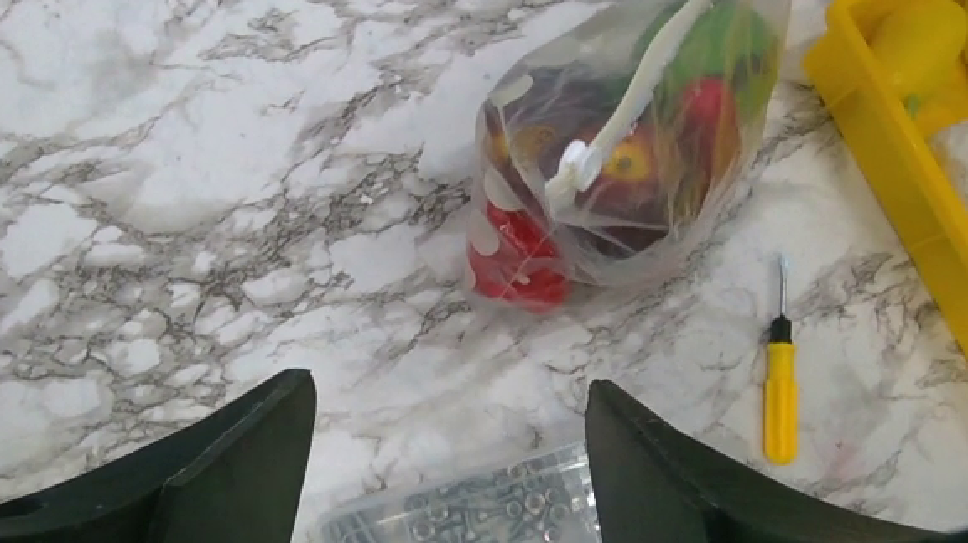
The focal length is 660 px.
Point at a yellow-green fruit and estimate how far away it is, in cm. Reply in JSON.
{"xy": [916, 44], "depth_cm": 47.7}
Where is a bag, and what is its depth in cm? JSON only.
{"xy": [577, 124], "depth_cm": 30.9}
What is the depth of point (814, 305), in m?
0.477
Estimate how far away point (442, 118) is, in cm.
46.5
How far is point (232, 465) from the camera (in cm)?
9.9
